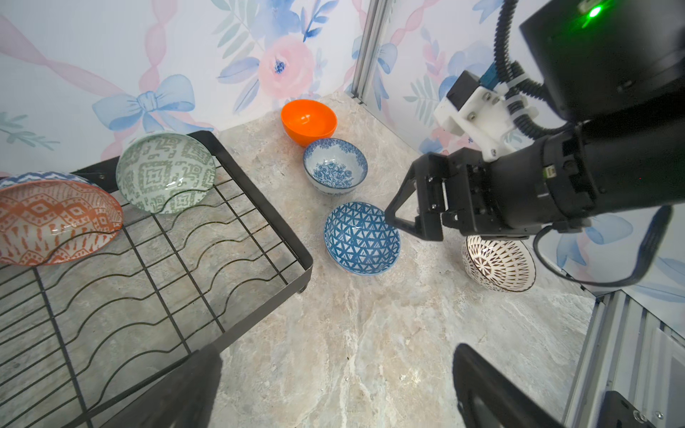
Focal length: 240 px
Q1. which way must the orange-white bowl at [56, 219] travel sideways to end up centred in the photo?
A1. right

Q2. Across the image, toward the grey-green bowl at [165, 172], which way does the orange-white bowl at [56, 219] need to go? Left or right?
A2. right

